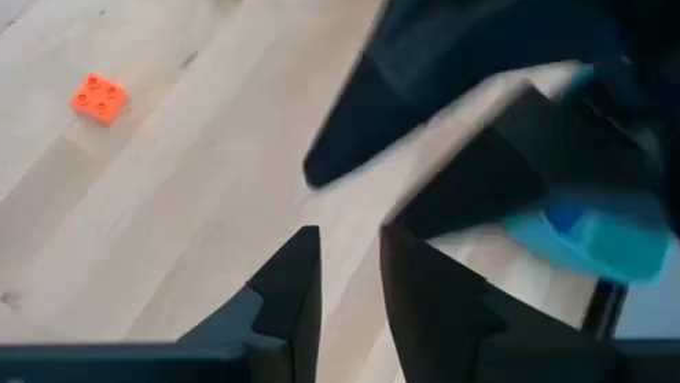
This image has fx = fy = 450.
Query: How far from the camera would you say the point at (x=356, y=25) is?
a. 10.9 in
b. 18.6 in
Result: b. 18.6 in
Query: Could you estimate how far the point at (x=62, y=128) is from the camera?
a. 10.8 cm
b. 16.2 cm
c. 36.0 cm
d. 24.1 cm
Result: c. 36.0 cm
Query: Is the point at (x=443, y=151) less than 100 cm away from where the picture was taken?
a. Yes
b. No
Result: a. Yes
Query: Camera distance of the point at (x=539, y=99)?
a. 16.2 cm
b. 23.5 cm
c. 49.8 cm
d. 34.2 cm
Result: a. 16.2 cm
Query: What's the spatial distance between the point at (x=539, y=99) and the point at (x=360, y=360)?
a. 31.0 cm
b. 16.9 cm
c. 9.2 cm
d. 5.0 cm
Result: a. 31.0 cm
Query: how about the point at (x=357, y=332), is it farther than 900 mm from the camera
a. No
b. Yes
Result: a. No
